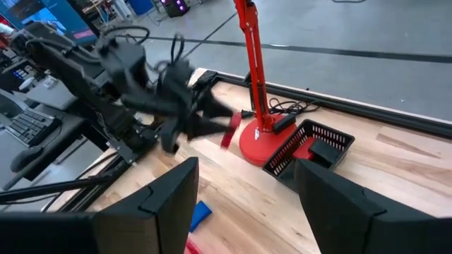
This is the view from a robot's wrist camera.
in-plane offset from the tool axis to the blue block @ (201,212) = left: 6.6cm and down: 29.4cm
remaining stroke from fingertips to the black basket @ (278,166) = 33.4cm
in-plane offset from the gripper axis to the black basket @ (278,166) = right: 10.0cm and down: 19.4cm
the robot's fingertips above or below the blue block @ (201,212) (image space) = above
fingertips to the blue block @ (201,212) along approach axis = 30.8cm
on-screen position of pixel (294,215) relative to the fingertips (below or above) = below
